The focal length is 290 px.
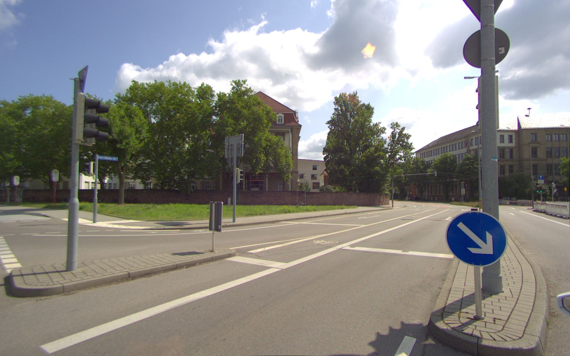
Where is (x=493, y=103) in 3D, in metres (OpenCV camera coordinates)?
(3.20, -1.14, 4.53)

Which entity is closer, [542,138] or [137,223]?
[137,223]

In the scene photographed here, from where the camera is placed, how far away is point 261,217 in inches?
744

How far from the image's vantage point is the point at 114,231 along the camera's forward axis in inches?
460

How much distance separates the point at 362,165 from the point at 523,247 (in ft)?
155

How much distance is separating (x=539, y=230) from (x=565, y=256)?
6.59 metres

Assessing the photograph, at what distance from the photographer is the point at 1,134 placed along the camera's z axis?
151ft

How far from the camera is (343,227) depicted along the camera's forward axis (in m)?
14.0

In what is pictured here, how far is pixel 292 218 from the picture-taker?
64.9 ft

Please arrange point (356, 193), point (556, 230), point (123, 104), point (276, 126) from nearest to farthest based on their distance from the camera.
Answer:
point (556, 230) < point (123, 104) < point (356, 193) < point (276, 126)

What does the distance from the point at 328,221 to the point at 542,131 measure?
92382 millimetres

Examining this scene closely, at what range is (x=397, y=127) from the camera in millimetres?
56302

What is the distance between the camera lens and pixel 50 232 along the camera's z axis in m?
10.7

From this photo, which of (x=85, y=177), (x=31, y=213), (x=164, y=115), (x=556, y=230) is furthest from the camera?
(x=85, y=177)

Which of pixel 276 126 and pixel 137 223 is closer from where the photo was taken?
pixel 137 223

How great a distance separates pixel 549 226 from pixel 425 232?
774 centimetres

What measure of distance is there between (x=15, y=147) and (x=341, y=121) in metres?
56.7

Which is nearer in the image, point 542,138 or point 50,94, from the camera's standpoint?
point 50,94

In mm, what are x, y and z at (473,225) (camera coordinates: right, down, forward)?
(2098, 488, 3285)

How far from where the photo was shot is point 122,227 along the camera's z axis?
514 inches

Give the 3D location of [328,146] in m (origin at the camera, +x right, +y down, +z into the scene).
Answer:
(10.78, -8.56, 77.07)

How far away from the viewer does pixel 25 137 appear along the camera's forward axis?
4333 cm

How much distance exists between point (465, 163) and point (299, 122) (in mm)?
47859
